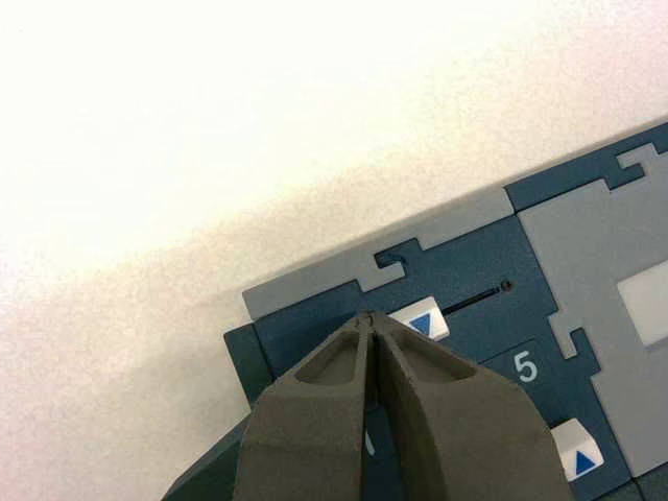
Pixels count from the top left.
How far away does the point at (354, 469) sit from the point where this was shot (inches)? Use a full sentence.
Relative to the camera, the point at (354, 469) sits at a depth of 2.7 in.
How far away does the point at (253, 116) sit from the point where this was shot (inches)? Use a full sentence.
Relative to the camera, the point at (253, 116) sits at a depth of 9.6 in.
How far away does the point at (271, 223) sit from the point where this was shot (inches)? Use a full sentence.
Relative to the camera, the point at (271, 223) sits at a depth of 9.4 in.
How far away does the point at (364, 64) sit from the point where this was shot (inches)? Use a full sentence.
Relative to the camera, the point at (364, 64) sits at a depth of 10.0 in.
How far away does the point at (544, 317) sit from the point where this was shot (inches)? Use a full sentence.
Relative to the camera, the point at (544, 317) sits at a depth of 6.1 in.
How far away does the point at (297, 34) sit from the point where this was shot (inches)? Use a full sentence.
Relative to the camera, the point at (297, 34) sits at a depth of 10.0 in.
